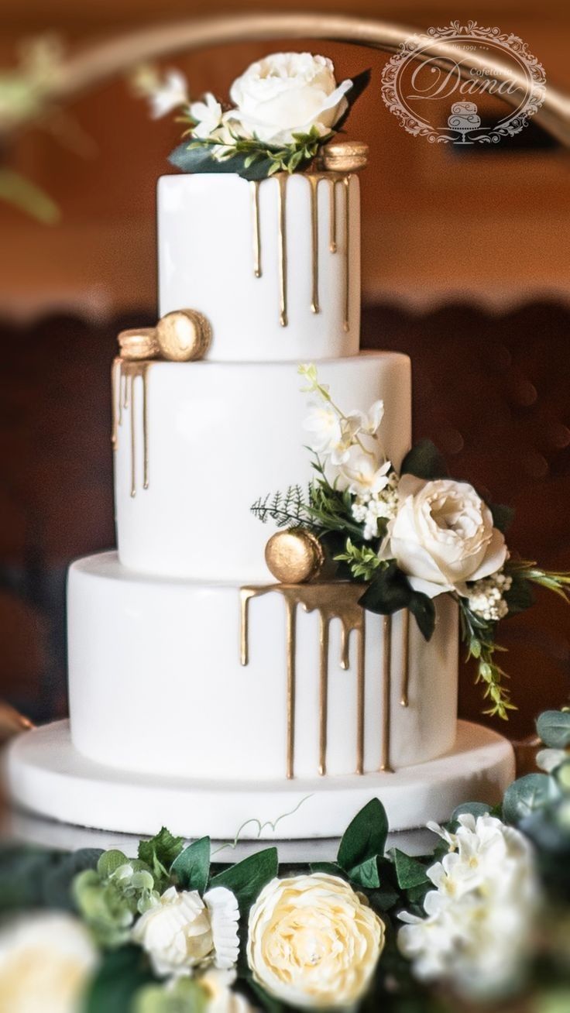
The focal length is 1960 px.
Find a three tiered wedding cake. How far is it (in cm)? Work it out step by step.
Position in the image: (198, 575)
Opposite edges: (247, 829), (320, 58)
Size in the image = √((320 - 247)² + (829 - 58)²) = 774 px
Actual size ≈ 58.9 cm
Distance = focal length · actual size / size in the image = 1960 · 58.9 / 774 = 149.2 cm
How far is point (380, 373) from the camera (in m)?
1.521
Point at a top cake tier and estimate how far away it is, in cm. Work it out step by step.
Position in the image: (263, 262)
Opposite edges: (158, 204), (358, 314)
Size in the image = √((358 - 158)² + (314 - 204)²) = 228 px
Actual size ≈ 17.5 cm
Distance = focal length · actual size / size in the image = 1960 · 17.5 / 228 = 150.4 cm
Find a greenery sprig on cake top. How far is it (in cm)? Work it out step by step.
Position in the image: (259, 115)
Opposite edges: (155, 115), (363, 89)
Size in the image = √((363 - 155)² + (115 - 89)²) = 210 px
Actual size ≈ 15.9 cm
Distance = focal length · actual size / size in the image = 1960 · 15.9 / 210 = 148.4 cm
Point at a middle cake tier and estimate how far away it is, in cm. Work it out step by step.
Position in the image: (226, 453)
Opposite edges: (116, 516), (406, 355)
Size in the image = √((406 - 116)² + (516 - 355)²) = 332 px
Actual size ≈ 25.3 cm
Distance = focal length · actual size / size in the image = 1960 · 25.3 / 332 = 149.4 cm
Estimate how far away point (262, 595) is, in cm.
145.3
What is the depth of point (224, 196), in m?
1.496
